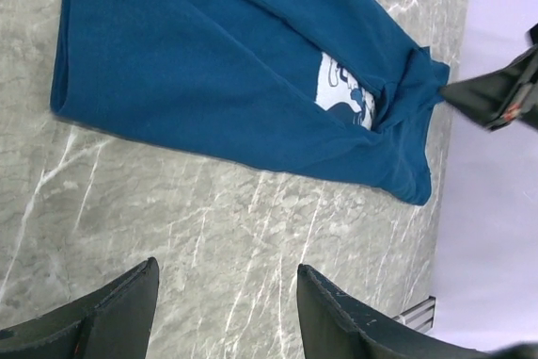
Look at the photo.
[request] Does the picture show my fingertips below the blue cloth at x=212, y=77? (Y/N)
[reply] Y
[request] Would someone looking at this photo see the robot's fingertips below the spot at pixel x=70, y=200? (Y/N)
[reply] Y
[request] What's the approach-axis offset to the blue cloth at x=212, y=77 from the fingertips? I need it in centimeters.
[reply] 19.0 cm
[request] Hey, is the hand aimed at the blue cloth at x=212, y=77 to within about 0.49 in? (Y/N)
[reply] N
